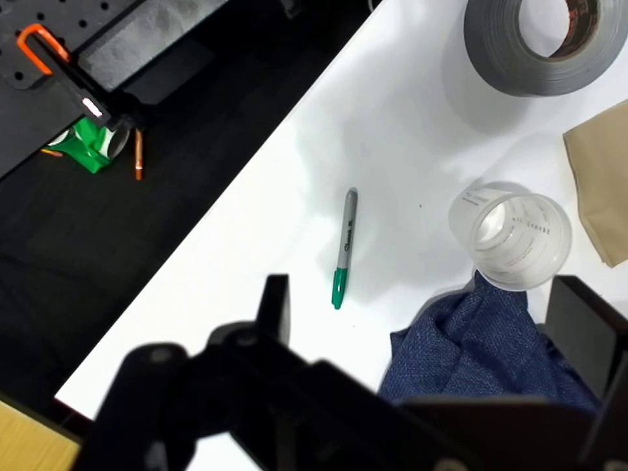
Roughly how far is the cup at x=509, y=235 from the point at x=517, y=413 in the actual scene?
1: 27.7 cm
2: 45.8 cm
3: 125.2 cm
4: 75.7 cm
Answer: 2
How far are the pen at x=344, y=249 and the point at x=235, y=154 from each other?
1: 76.9 cm
2: 37.8 cm
Answer: 1
Depth reading at the point at x=386, y=241?
1: 19.8 cm
2: 53.8 cm
3: 32.6 cm
Answer: 2
